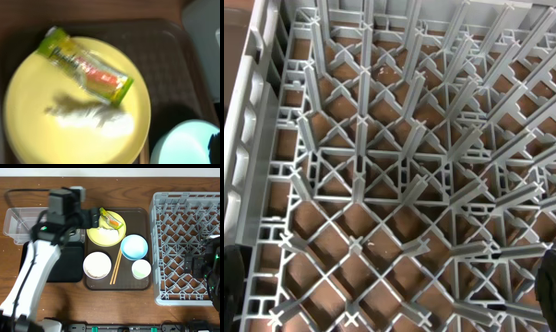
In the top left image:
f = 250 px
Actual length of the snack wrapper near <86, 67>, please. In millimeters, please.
132 millimeters
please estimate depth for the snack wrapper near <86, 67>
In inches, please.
13.1 inches
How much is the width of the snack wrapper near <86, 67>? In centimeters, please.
4.2 centimeters
